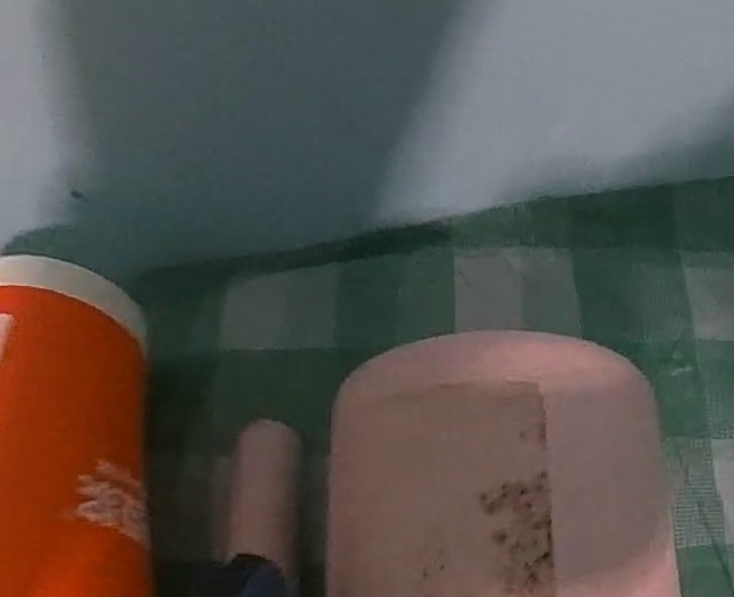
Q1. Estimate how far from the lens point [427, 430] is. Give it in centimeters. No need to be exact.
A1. approximately 11cm

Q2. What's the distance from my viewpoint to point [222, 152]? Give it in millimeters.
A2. approximately 171mm

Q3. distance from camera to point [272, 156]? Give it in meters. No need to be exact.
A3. approximately 0.17m

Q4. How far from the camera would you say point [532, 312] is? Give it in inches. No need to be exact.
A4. approximately 7in

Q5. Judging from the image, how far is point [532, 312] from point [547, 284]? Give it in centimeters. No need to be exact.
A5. approximately 1cm

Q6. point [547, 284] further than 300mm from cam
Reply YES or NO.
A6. NO

